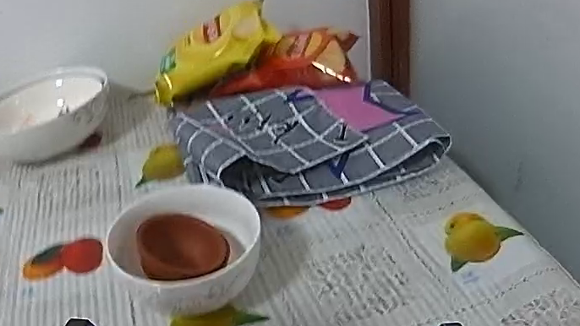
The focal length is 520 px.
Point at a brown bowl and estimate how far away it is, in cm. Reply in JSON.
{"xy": [182, 247], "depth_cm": 40.7}
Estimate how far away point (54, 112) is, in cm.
71.1
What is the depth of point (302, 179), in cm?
50.9
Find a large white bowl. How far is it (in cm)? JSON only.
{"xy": [41, 125], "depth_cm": 56.6}
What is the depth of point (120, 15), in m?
0.715
